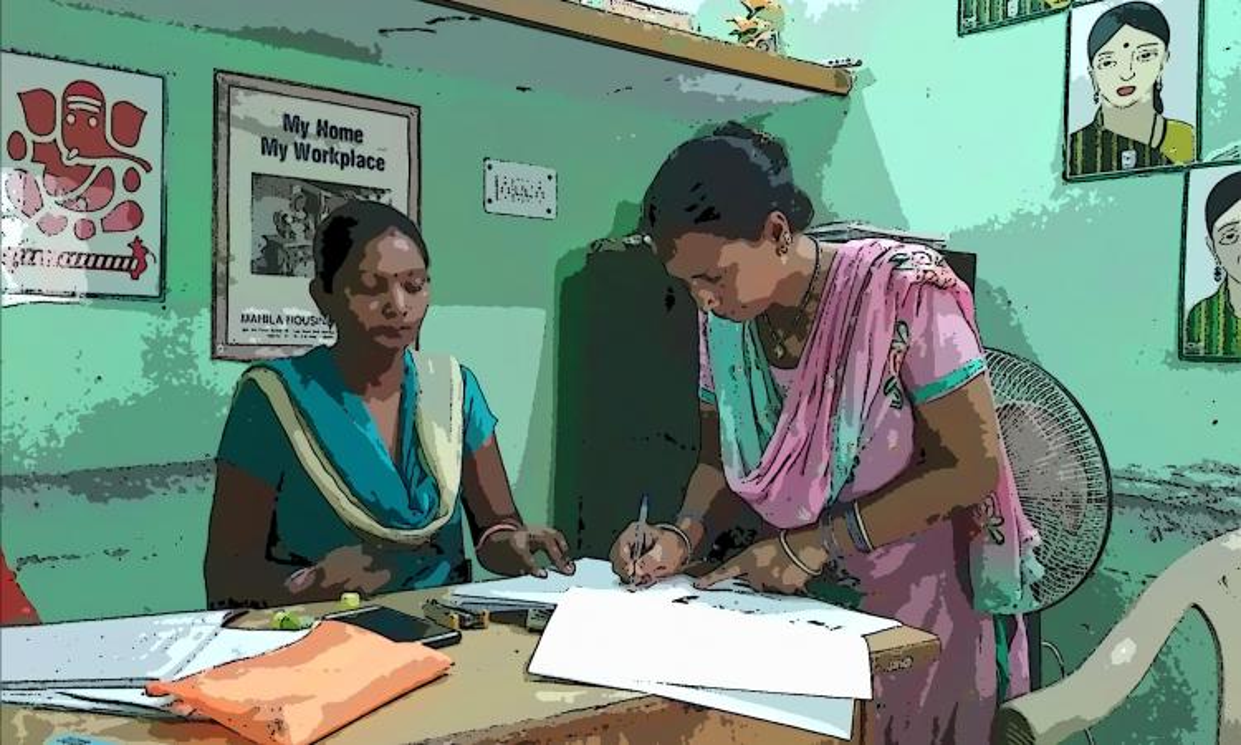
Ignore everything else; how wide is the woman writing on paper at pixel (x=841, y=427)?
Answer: Approximately 1.6 ft.
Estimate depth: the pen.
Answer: Approximately 6.4 ft.
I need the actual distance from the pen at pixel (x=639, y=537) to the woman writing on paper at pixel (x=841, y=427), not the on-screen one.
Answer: Approximately 0.9 ft.
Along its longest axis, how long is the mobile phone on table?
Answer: Approximately 0.5 ft.
